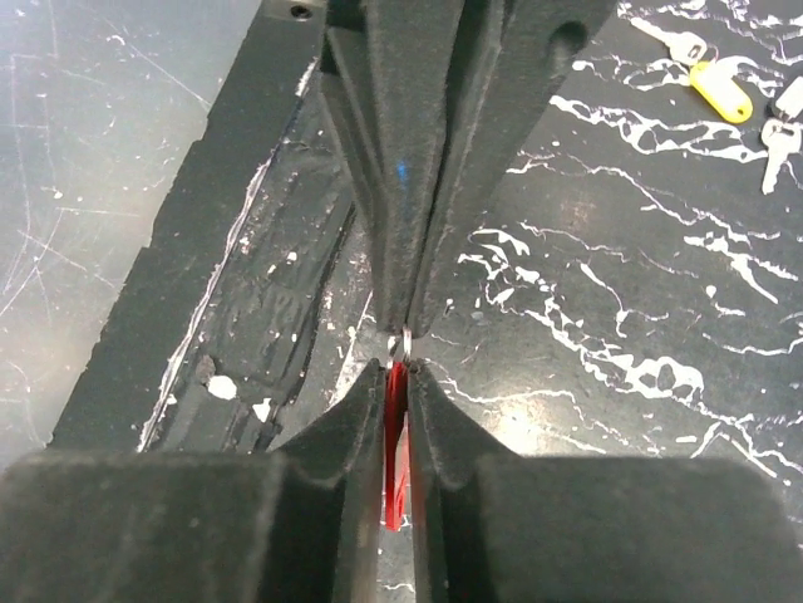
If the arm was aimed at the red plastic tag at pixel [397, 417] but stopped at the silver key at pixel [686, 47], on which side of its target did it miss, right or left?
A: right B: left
A
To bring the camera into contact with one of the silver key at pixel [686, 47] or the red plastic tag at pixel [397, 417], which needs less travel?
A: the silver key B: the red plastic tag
B
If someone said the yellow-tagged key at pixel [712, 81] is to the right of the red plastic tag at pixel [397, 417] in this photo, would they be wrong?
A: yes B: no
B
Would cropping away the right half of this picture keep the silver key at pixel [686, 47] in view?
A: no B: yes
A
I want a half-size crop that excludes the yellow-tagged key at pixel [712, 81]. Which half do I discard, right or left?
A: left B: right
B
